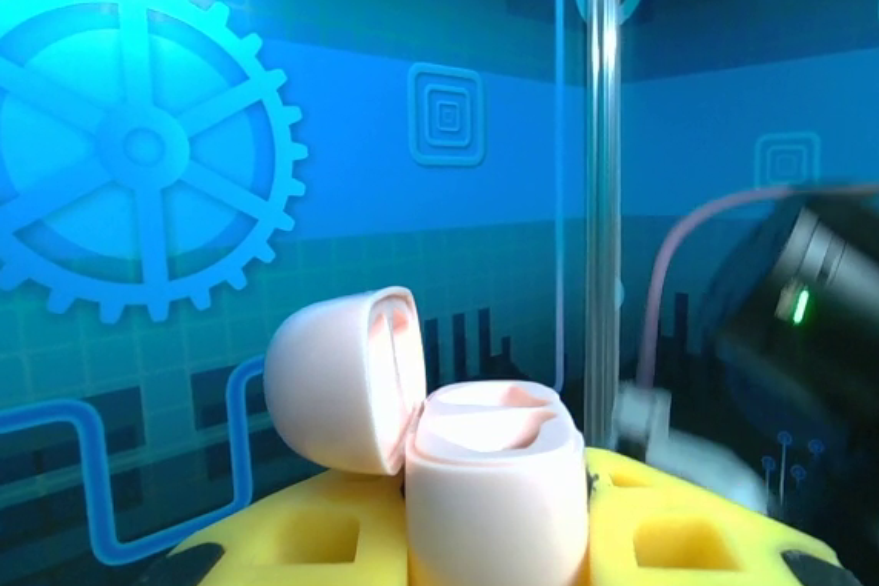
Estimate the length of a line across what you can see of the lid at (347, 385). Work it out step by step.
True span ~ 2.0 cm
Edges: (266, 395), (425, 376)
Span in pixels = sqrt((425 - 266)**2 + (395 - 376)**2) = 160 px
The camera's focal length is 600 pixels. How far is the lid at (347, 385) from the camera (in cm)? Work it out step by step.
Distance from the camera = focal length * true span / span in pixels = 600 * 2.0 / 160 = 7.5 cm
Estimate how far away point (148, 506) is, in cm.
51.1
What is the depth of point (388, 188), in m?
0.659
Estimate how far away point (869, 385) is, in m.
0.190
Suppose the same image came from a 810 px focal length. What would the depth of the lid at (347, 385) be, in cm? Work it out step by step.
Distance from the camera = focal length * true span / span in pixels = 810 * 2.0 / 160 = 10.1 cm
